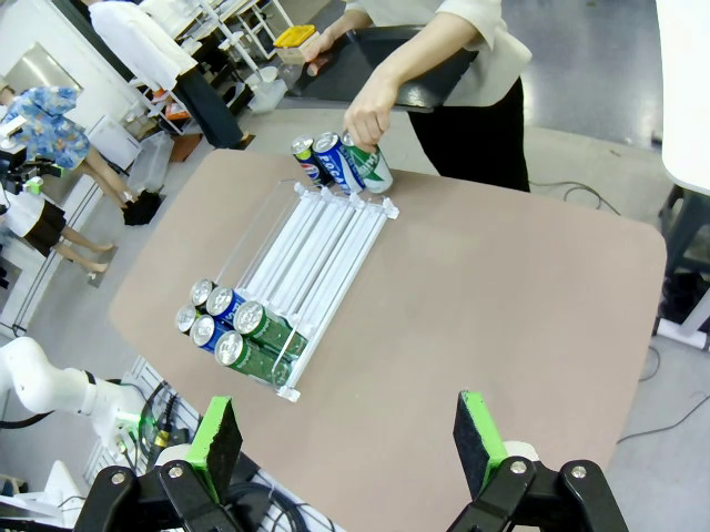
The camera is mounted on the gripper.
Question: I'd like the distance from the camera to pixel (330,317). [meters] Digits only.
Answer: 0.672

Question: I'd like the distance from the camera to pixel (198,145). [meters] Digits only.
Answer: 3.085

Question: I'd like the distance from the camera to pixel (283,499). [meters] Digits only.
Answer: 0.696

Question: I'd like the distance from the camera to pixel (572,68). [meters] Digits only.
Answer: 1.875

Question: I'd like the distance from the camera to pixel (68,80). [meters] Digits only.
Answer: 2.866

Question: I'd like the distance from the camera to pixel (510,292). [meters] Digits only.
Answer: 0.567

